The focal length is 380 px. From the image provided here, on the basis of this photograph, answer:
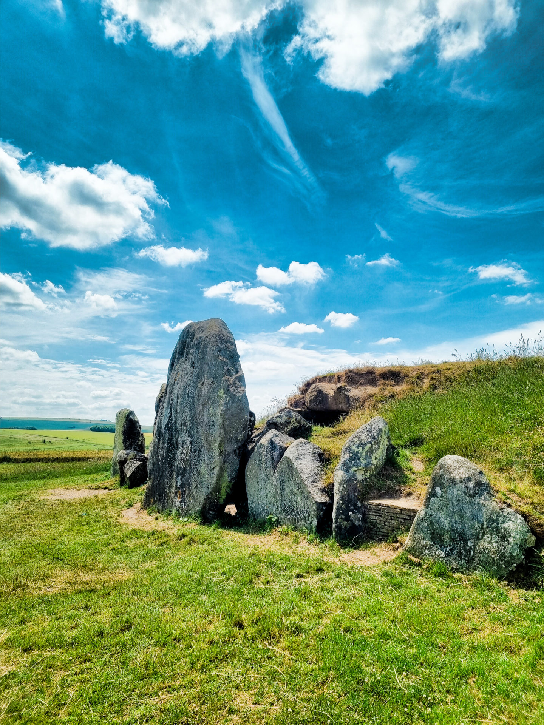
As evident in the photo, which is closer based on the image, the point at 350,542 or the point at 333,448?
the point at 350,542

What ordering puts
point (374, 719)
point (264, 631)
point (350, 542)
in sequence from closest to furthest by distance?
point (374, 719) → point (264, 631) → point (350, 542)

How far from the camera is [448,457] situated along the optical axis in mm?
6648

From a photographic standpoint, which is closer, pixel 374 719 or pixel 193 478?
pixel 374 719

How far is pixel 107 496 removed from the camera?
48.4 ft

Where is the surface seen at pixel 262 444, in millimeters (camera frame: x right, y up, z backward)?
(-261, -2227, -10203)

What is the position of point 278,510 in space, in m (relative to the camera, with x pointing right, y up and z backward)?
(0.16, -3.63, -9.21)

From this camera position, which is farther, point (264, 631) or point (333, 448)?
point (333, 448)

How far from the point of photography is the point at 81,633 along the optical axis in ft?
15.6

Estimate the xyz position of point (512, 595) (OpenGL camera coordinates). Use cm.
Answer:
(334, -325, -524)

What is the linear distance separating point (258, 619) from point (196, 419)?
716 centimetres

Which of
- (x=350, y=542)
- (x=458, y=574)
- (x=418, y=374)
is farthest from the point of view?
(x=418, y=374)

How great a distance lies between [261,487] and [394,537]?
373 cm

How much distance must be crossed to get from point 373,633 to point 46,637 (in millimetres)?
4053

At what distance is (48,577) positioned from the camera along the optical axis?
6.80m

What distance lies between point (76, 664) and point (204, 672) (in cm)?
147

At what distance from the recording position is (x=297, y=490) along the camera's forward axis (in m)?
8.75

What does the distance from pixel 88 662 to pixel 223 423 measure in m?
6.74

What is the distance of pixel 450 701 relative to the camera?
351cm

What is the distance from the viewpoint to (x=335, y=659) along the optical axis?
4.04 metres

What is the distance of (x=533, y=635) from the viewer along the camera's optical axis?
4289 mm

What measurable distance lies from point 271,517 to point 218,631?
4.70 m

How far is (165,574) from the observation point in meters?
6.75
